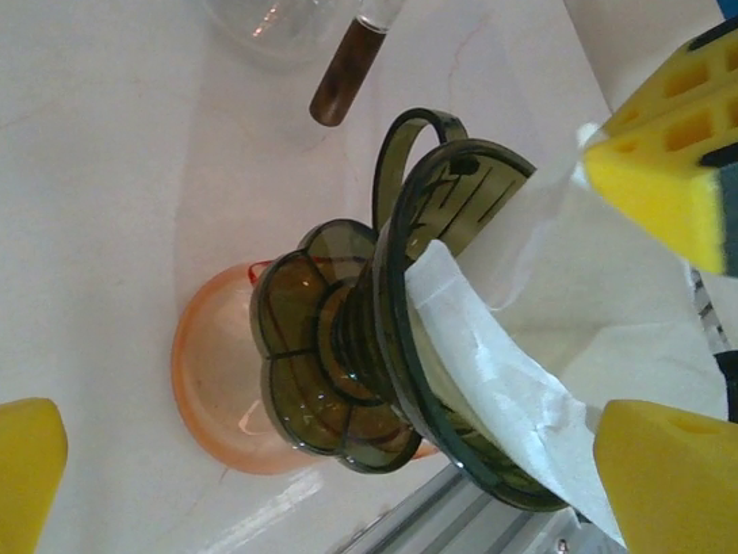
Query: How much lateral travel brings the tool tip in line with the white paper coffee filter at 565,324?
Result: right: 7.4 centimeters
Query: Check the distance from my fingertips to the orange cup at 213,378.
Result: 17.6 centimeters
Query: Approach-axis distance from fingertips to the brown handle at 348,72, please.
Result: 23.1 centimeters
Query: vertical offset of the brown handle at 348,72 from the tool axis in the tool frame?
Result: up: 2.3 centimeters
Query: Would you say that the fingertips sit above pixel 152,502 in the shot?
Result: yes
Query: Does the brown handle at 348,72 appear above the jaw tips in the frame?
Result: yes
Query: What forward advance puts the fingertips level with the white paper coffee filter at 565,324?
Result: 6.7 centimeters
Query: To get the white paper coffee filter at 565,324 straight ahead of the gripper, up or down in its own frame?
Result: down
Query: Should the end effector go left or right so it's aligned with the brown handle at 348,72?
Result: right
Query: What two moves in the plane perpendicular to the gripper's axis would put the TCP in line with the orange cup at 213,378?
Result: left: 5.5 centimeters and down: 10.5 centimeters
